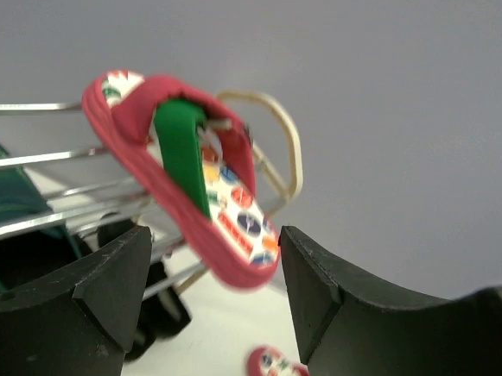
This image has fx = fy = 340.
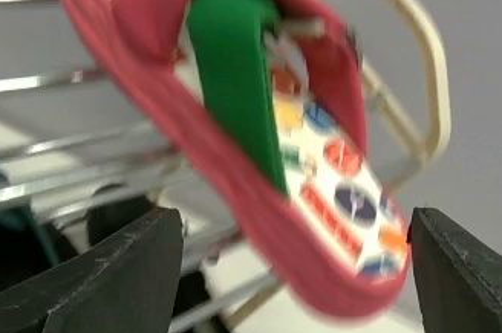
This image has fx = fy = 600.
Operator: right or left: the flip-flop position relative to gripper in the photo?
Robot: left
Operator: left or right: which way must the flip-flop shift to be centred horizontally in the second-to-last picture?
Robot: right
